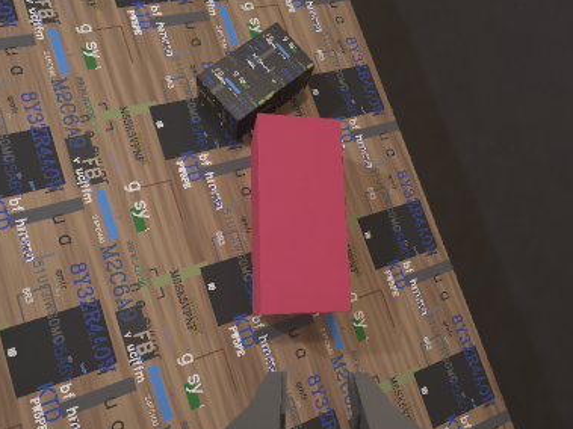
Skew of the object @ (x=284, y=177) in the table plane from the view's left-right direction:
88 degrees
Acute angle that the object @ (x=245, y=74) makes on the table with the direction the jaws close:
44 degrees
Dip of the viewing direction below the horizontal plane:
73 degrees
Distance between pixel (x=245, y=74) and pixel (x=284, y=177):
12.7 cm
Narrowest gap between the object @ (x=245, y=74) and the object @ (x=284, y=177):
1.3 cm
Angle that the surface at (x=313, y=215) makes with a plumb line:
90 degrees
